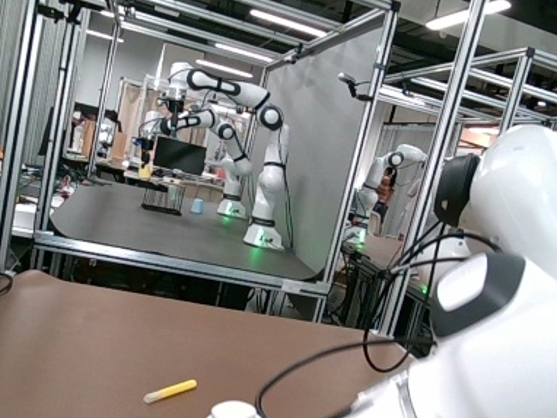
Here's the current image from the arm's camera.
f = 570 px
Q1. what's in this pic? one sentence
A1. A robotics lab with white robot arms at metal-framed workstations, and a brown table in front with a yellow pen-like object on it.

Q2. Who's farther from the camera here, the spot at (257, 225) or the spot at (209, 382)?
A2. The spot at (257, 225)

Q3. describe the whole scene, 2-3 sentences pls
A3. The view is tilted across a brown tabletop with a yellow marker-like stick and part of a white round object near the bottom edge, while a white robot arm and black cables fill the right side. Behind it is a dark table in a metal frame with white robot arms showing green lights at their bases, plus a dark rack-like item and a small light-blue cup-like object. More frames, a monitor and clutter are in the background under long ceiling lights.

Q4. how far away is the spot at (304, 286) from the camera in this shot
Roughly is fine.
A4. 2.4 m

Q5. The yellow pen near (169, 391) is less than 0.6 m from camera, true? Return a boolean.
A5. False

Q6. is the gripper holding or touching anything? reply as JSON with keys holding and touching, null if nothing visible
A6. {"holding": null, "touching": null}

